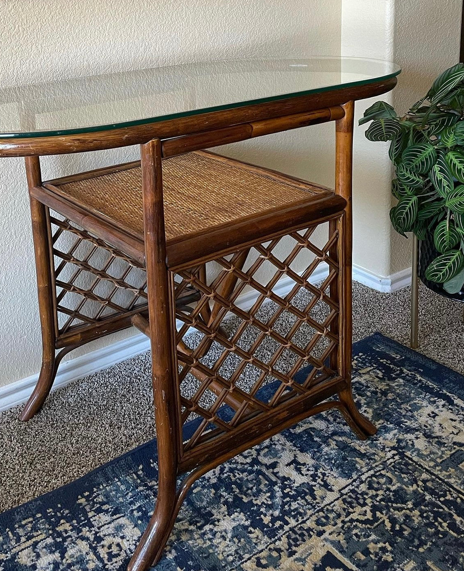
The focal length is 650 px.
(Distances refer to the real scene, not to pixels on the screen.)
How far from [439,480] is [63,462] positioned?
0.80 meters

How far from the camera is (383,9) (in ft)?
5.86

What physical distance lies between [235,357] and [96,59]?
83 centimetres

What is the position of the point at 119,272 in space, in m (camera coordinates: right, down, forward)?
(-0.30, -0.04, 1.72)

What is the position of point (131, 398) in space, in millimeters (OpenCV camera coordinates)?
(-252, 282, 1628)

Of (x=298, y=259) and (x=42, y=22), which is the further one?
(x=298, y=259)

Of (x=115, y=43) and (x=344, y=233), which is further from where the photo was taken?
(x=115, y=43)

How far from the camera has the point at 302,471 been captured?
1.36m

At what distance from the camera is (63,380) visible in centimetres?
170

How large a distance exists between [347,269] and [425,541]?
520 millimetres

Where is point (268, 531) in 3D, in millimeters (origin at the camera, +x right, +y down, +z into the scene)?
(69, 460, 1217)

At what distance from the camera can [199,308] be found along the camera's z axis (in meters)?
1.12

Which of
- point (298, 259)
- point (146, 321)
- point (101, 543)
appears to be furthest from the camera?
point (298, 259)

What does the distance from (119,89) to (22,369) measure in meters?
0.80

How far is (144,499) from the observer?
1.31 m

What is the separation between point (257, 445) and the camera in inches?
57.0

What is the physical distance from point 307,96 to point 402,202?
561 mm

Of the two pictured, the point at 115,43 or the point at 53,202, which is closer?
the point at 53,202

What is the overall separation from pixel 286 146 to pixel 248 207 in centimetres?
79

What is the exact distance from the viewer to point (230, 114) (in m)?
1.00

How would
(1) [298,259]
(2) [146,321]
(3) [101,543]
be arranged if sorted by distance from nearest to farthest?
(3) [101,543]
(2) [146,321]
(1) [298,259]

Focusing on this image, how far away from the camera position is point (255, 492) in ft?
4.31

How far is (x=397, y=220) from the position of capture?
1582 mm
